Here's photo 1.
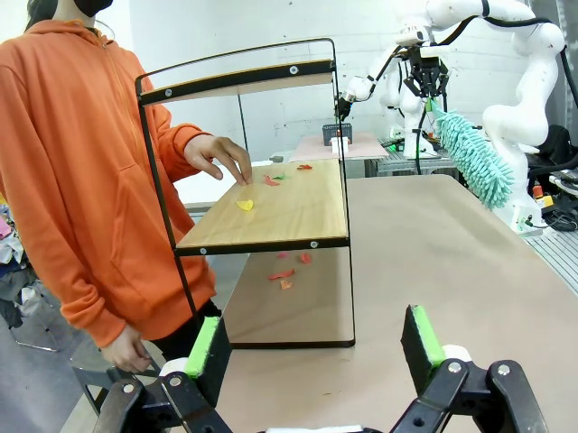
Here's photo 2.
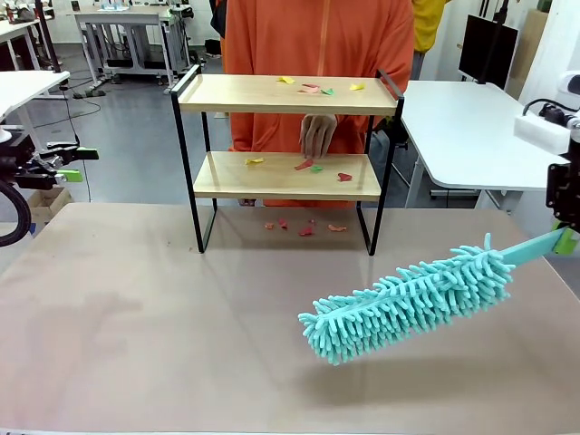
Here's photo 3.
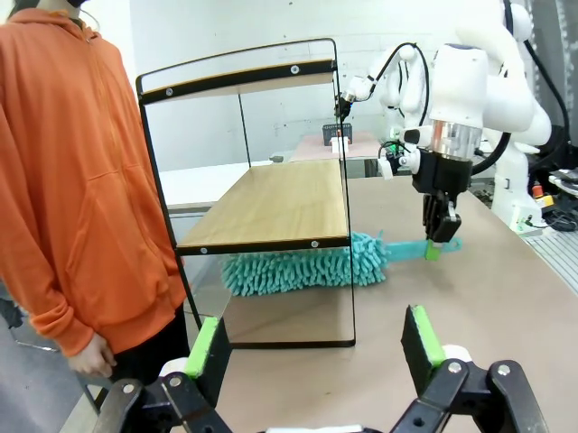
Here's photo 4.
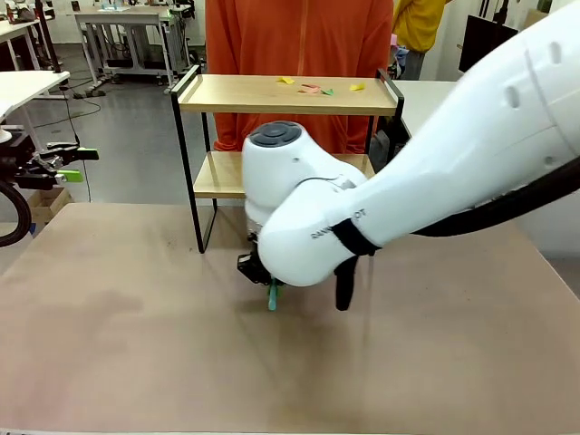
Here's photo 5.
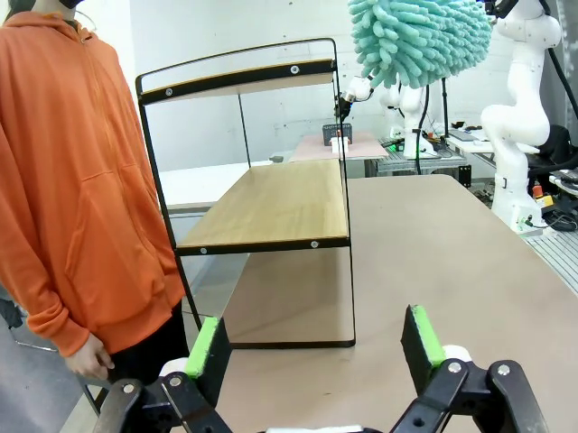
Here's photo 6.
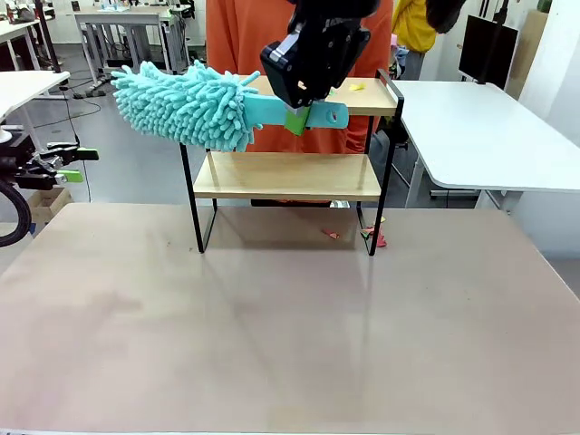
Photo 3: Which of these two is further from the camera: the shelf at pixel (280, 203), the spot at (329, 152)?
The spot at (329, 152)

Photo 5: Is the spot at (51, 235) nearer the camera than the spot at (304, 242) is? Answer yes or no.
No

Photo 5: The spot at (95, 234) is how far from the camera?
47.7 centimeters

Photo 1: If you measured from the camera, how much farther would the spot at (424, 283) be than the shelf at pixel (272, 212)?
7.1 centimeters

